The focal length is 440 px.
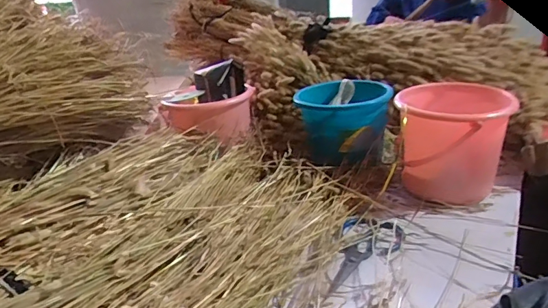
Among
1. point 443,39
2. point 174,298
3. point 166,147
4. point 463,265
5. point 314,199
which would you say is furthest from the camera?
point 443,39

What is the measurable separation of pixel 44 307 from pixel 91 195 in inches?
9.75

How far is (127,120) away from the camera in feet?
3.12

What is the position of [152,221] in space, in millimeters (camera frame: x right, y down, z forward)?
(-210, 117, 756)

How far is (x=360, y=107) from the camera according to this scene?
89.4cm

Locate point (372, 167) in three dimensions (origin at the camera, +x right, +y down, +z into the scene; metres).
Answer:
(0.211, 0.028, 0.941)

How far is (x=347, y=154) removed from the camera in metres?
0.95

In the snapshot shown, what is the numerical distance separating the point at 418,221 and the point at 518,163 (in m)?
0.29

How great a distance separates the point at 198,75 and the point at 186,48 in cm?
45.4

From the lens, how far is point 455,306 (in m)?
0.61

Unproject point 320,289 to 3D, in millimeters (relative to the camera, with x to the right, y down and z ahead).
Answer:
(70, 204, 666)

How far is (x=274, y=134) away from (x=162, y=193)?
1.332ft

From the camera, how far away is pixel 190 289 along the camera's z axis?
617 millimetres

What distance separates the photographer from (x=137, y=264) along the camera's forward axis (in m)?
0.66

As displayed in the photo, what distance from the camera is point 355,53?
115.5 cm

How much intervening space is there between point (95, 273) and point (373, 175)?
22.29 inches

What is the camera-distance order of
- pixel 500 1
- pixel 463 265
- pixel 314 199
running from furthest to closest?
pixel 500 1
pixel 314 199
pixel 463 265

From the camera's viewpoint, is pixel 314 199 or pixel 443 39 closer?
pixel 314 199

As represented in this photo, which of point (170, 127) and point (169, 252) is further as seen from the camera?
point (170, 127)

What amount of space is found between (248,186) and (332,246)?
0.825ft

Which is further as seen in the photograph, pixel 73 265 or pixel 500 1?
pixel 500 1

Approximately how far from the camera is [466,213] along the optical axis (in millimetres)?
811

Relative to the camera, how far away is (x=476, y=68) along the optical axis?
102.2 cm
